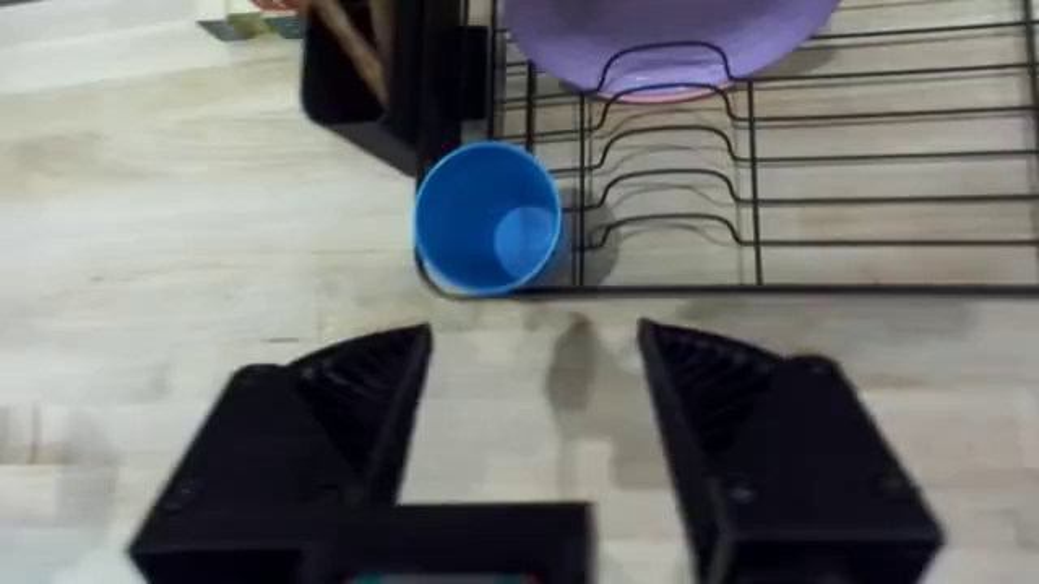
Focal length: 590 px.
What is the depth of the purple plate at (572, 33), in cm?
35.1
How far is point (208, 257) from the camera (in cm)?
46.2
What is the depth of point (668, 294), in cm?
38.8
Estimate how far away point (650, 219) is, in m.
0.401
